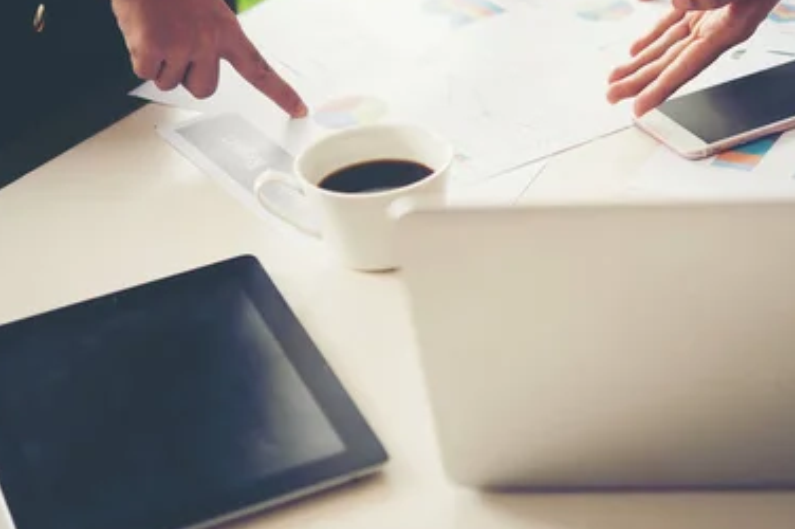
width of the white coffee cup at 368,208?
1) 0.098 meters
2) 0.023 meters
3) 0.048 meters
1)

